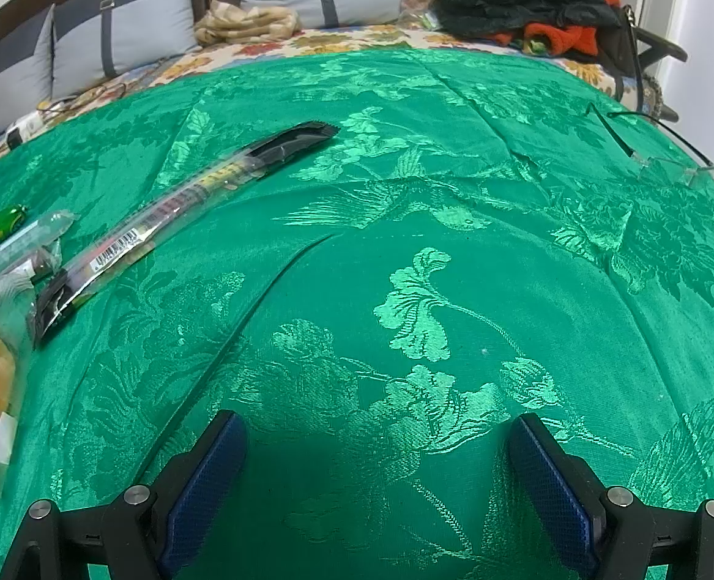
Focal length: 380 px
Q: How far are the surface at x=432, y=112 and the surface at x=210, y=345 from each other? Report lengths in mm. Leave out the unit.
A: 244
Q: How far apart are the surface at x=251, y=197 and the surface at x=445, y=322 in real space, point to point? Report lengths in mm. Leave out the unit.
A: 127
Q: please estimate depth for the surface at x=74, y=409
Report lengths in mm. Leave out the unit.
A: 119
